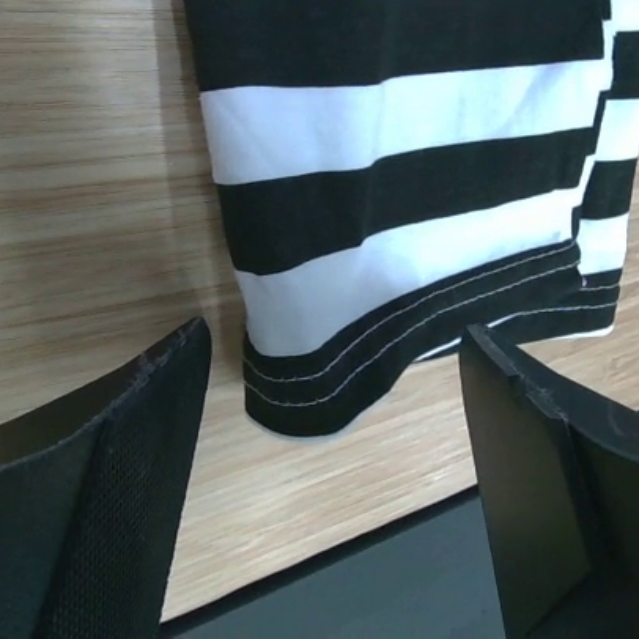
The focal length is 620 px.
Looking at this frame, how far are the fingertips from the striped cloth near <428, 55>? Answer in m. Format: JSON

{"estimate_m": 0.072}

